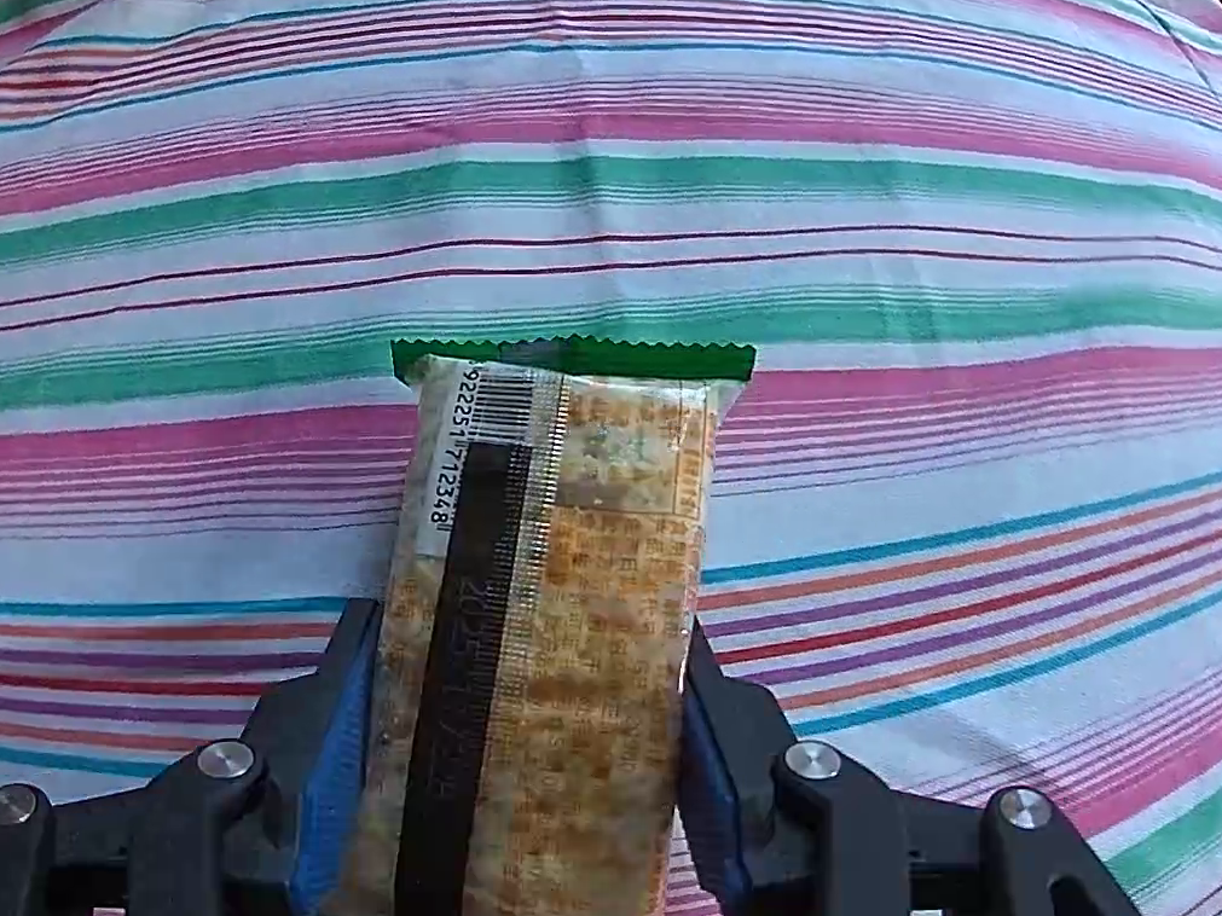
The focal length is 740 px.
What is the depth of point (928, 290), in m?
0.15
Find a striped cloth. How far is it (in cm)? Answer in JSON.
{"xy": [1106, 490], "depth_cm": 12.7}
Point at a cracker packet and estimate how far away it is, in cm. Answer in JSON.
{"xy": [521, 761], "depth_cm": 9.2}
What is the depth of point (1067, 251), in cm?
15.6
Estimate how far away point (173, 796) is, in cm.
6.6
